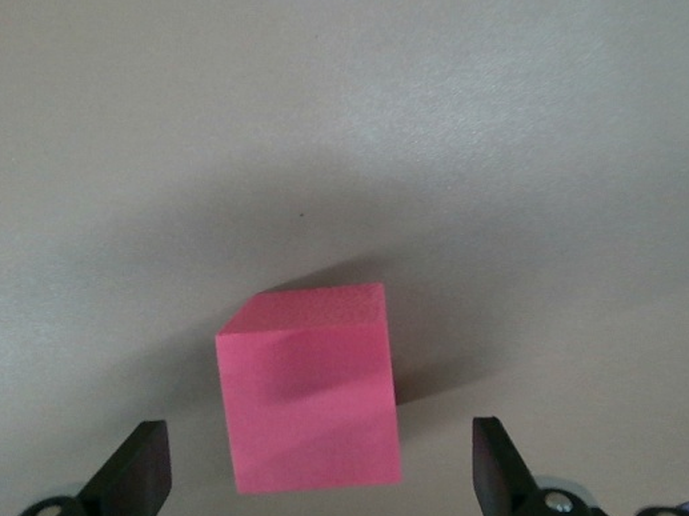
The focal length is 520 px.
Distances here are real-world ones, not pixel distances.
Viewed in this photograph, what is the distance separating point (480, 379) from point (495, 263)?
0.054 metres

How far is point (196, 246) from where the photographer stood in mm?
234

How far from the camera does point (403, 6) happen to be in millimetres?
212

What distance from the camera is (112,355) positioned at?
0.244 m

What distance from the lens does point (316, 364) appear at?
17.9 centimetres

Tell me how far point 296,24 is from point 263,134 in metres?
0.048

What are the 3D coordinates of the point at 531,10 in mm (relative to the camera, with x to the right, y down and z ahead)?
(78, -104, 209)

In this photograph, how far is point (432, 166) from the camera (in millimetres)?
222

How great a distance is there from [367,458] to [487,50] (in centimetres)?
16.9

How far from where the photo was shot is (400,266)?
0.230m

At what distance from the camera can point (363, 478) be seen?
184 millimetres

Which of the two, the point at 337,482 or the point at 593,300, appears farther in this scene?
the point at 593,300

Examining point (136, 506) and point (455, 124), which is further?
point (455, 124)

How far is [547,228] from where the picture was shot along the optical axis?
0.733 feet

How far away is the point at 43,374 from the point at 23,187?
0.088 m

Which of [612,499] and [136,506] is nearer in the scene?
[136,506]

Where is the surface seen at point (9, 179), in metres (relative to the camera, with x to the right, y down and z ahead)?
(-0.151, -0.036, 0.233)
